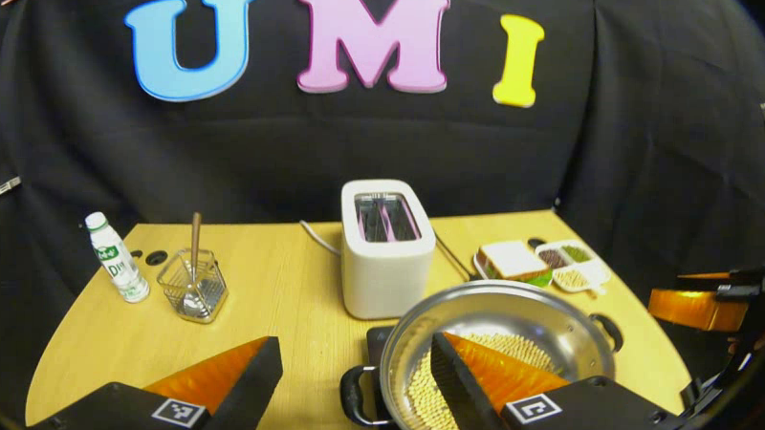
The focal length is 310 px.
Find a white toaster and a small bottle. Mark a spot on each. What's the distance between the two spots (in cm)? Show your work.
White toaster: at (388, 232), depth ≈ 44.9 cm
Small bottle: at (117, 259), depth ≈ 40.4 cm
Offset in the image plane ≈ 46.6 cm
Depth offset = 44.9 - 40.4 = 4.5 cm
Total distance = √(offset in the image plane² + depth offset²) = √(46.6² + 4.5²) = 46.8 cm
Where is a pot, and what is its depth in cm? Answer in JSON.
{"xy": [508, 313], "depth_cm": 34.3}
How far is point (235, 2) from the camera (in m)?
0.512
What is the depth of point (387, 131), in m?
0.752
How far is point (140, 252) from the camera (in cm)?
58.2
